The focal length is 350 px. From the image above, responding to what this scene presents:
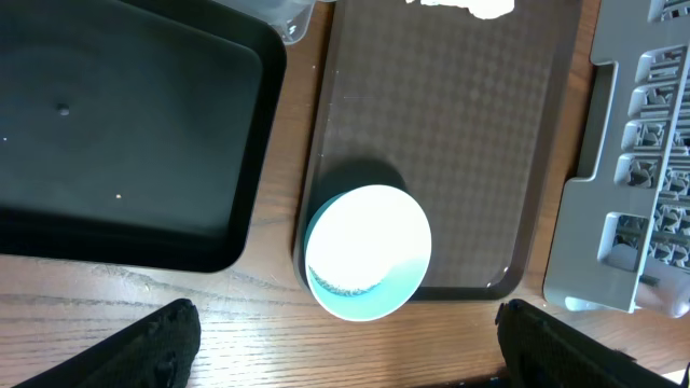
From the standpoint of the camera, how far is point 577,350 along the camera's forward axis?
0.063 meters

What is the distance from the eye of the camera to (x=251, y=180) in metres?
0.281

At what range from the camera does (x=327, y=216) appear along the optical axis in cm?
31.0

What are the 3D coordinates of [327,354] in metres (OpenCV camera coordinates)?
(-0.020, 0.159, 0.349)

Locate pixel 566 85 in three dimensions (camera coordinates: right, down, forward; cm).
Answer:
(27.1, -13.5, 43.0)

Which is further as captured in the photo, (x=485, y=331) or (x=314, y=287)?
(x=485, y=331)

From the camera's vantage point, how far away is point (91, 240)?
25.4 cm

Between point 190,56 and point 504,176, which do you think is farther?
point 504,176

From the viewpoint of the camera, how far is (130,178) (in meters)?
0.259

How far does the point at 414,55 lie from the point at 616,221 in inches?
12.23

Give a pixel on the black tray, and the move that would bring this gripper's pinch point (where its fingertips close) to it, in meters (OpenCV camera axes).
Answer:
[119, 128], offset (-0.165, -0.081, 0.157)

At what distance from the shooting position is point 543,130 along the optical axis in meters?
0.428

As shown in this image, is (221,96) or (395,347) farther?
(395,347)

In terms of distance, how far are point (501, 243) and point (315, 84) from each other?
0.955 ft

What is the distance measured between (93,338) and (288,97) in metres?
0.243

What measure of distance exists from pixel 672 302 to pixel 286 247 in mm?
477

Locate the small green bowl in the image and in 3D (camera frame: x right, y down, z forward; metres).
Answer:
[369,253], at (0.021, 0.057, 0.337)

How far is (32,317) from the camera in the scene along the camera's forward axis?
9.71 inches

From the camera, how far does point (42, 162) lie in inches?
9.33
